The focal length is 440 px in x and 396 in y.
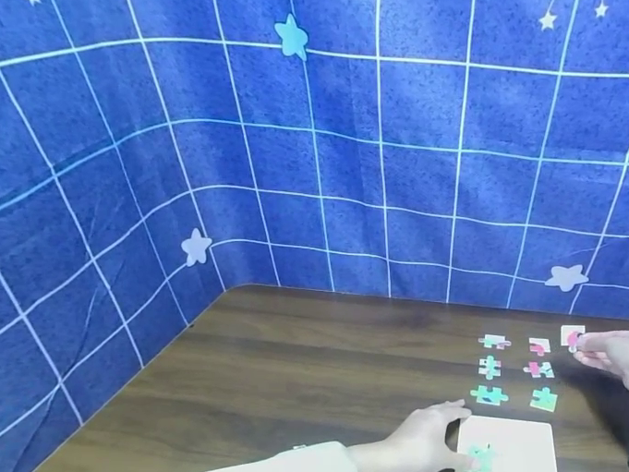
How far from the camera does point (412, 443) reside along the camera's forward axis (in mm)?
394

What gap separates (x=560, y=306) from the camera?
0.651 meters

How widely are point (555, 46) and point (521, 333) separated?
0.440 metres

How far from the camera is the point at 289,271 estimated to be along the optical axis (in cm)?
83.2

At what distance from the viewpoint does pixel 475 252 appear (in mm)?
639

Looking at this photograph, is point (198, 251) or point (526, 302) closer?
point (526, 302)

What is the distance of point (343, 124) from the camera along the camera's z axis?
1.989ft

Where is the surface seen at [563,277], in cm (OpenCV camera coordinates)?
(37.5, 6.7, 60.4)

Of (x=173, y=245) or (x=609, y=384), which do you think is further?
(x=173, y=245)

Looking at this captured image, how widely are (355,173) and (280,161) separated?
11.8 centimetres

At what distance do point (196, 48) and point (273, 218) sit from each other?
10.80 inches

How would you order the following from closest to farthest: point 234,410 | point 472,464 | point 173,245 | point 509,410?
point 472,464 < point 509,410 < point 234,410 < point 173,245

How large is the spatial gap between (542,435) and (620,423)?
100 mm

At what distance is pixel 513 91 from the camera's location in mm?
488

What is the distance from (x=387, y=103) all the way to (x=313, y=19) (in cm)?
12.5

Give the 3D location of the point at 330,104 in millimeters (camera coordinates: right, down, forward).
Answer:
(23, -188, 601)

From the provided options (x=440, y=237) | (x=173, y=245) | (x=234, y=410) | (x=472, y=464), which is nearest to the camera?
(x=472, y=464)

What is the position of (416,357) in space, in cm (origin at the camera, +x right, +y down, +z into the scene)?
(14.3, 19.5, 61.1)

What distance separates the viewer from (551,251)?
1.902ft

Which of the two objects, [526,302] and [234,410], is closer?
[234,410]

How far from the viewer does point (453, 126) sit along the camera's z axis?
0.541 m

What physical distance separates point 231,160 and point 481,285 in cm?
44.6

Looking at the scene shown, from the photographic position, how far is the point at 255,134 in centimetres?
68.4
